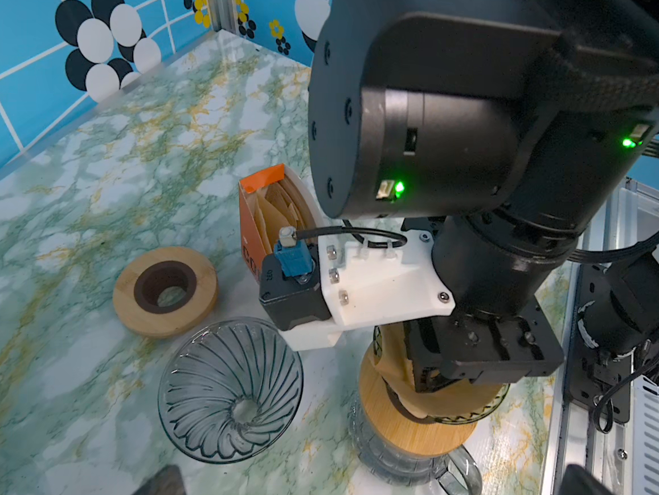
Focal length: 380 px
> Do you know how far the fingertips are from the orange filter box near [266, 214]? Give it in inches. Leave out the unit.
12.5
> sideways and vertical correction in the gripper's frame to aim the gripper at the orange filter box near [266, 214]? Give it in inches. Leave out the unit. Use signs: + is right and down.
[-3.8, 1.6]
